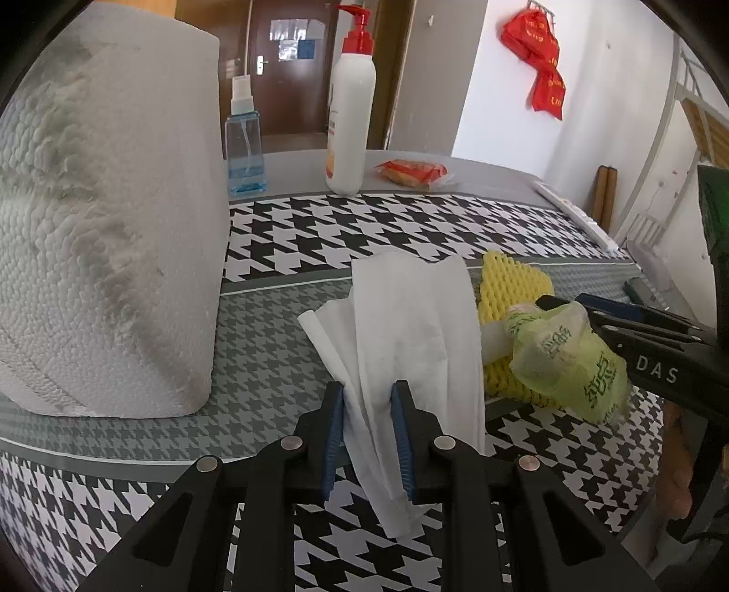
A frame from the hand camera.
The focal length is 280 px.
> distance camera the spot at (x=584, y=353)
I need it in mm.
87 mm
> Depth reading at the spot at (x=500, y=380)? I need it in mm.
139 mm
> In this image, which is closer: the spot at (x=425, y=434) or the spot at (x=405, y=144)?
the spot at (x=425, y=434)
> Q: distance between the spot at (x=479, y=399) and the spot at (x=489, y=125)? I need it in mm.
1452 mm
